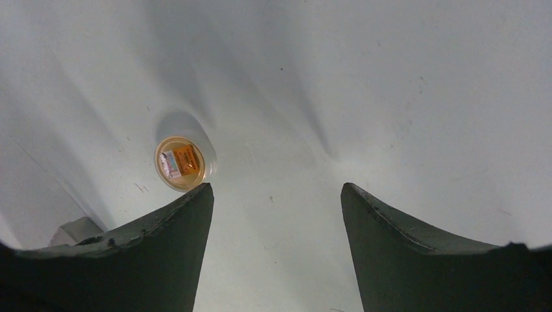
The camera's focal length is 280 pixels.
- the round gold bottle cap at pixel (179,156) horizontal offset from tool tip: left 6 centimeters
